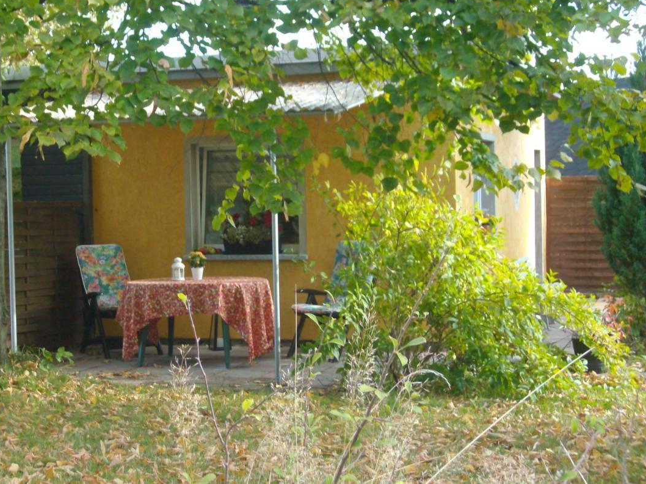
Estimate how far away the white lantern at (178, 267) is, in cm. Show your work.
Opposite edges: (178, 256), (178, 280)
Actual size ≈ 24.2 cm
Size in pixels = 280 − 256 = 24 px
Focal length ≈ 940 px
Depth = focal length × actual size / size in pixels = 940 × 24.2 / 24 = 947.8 cm
